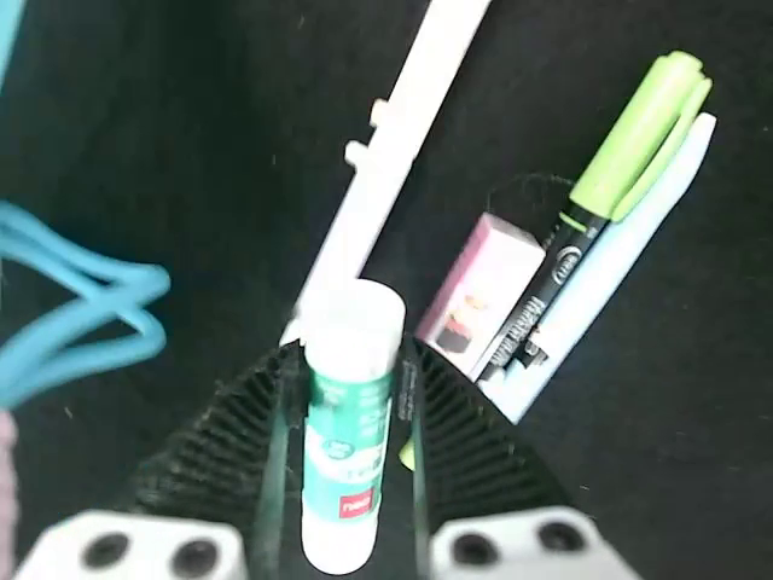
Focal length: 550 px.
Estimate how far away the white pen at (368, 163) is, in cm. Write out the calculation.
True size ≈ 1.8 cm
Opposite edges: (345, 152), (404, 181)
Size in the image = √((404 − 345)² + (181 − 152)²) = 66 px
Depth = focal length × true size ÷ size in the image = 550 × 1.8 ÷ 66 = 15.0 cm
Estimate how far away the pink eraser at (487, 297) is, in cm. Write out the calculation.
True size ≈ 2.0 cm
Opposite edges: (449, 275), (510, 310)
Size in the image = √((510 − 449)² + (310 − 275)²) = 70 px
Depth = focal length × true size ÷ size in the image = 550 × 2.0 ÷ 70 = 15.7 cm
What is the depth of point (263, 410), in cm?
10.6
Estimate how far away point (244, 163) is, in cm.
15.4
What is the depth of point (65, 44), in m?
0.143
